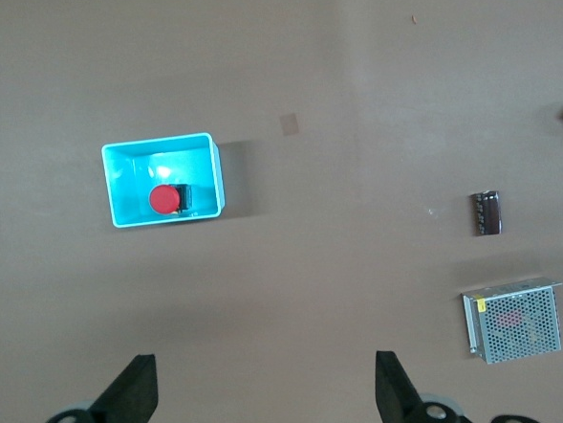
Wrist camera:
Need the vertical delta between the gripper's pointing axis and the red button at column 162, row 199 in gripper coordinates. [cm] Use a full sentence.
The vertical component of the red button at column 162, row 199's offset from the gripper axis, in the wrist image, is 6.3 cm up.

Tool tip moves 50 cm along its heading. Still short of the red button at column 162, row 199 afterwards? Write 1 for yes and 0 for no.
0

left shift needed to align gripper with the red button at column 162, row 199? Write 1 for yes and 0 for no.
1

